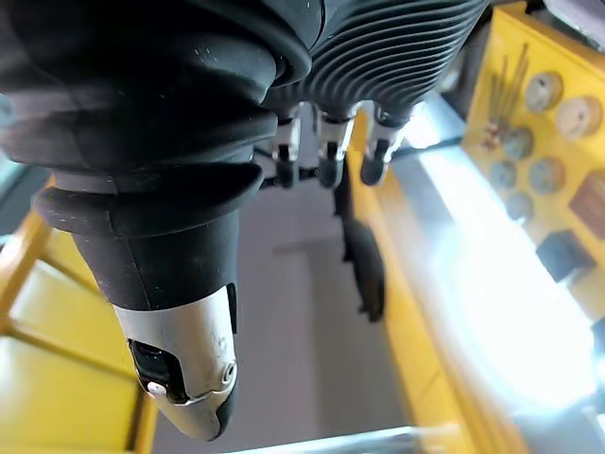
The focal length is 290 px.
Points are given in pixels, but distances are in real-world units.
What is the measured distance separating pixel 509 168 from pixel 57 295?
114.5 cm

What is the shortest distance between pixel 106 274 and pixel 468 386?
36.3cm

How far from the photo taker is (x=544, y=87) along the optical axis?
63.7 centimetres

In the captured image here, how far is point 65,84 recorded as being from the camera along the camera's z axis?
42mm

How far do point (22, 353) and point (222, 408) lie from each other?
54.6 cm

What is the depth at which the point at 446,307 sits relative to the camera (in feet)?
1.15

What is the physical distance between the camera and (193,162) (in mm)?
53

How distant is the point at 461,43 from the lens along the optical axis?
9.9 centimetres

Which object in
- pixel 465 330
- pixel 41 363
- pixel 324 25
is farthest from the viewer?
pixel 41 363

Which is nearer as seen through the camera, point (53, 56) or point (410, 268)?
point (53, 56)

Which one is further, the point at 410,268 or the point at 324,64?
the point at 410,268

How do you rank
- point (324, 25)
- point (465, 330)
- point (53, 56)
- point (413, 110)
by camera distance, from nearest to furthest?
point (53, 56) < point (324, 25) < point (413, 110) < point (465, 330)

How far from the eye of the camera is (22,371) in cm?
43.0

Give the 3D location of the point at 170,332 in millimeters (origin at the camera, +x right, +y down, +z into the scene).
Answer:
(-28, 21, 66)

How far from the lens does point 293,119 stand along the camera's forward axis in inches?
4.88

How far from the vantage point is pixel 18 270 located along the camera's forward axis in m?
0.45

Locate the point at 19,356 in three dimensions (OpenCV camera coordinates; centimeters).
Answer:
(-41.5, 17.7, 43.0)

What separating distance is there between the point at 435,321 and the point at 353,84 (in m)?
0.33

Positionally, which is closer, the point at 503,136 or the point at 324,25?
the point at 324,25

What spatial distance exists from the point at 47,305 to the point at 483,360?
0.65 meters

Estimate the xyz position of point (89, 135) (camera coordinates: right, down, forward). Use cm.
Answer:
(-3.2, -1.6, 4.5)

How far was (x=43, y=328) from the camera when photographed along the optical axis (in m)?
0.47

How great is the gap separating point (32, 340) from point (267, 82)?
59.9 cm
